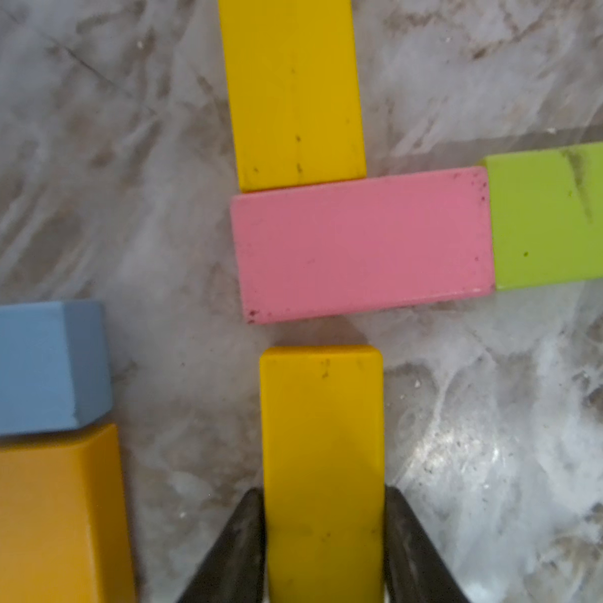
- How far apart are the fingertips and the pink block at [362, 244]?
- 6.8 cm
- Specify the displacement of the fingertips to the yellow block at [322, 418], resolved along the gripper's left-right, up-down and forward-back axes.
- left 0.1 cm, then up 3.1 cm, then back 0.1 cm
